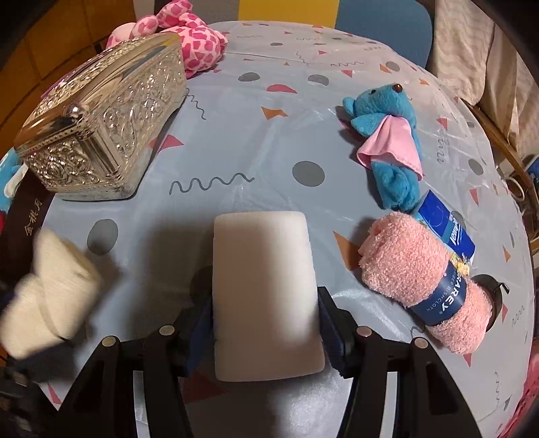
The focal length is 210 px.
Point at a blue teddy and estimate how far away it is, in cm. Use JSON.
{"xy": [397, 184], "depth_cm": 12.8}
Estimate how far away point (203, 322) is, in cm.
8.3
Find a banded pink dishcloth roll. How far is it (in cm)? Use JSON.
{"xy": [403, 263], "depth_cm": 9.6}
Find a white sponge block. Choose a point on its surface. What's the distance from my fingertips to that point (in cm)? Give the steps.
Where the fingertips would meet: pixel (266, 292), depth ≈ 12.9 cm
White sponge block: pixel (266, 332), depth ≈ 8.9 cm
Forward = object depth - fingertip depth = 8.9 - 12.9 = -4.0 cm
Right of the fingertips ≈ 0.0 cm
Down from the fingertips ≈ 0.8 cm
Total distance = √(forward² + right² + down²) = √((-4.0)² + 0.0² + 0.8²) = 4.1 cm
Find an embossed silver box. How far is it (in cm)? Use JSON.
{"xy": [122, 99], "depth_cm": 8.9}
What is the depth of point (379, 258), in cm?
10.4
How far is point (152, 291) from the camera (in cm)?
11.3
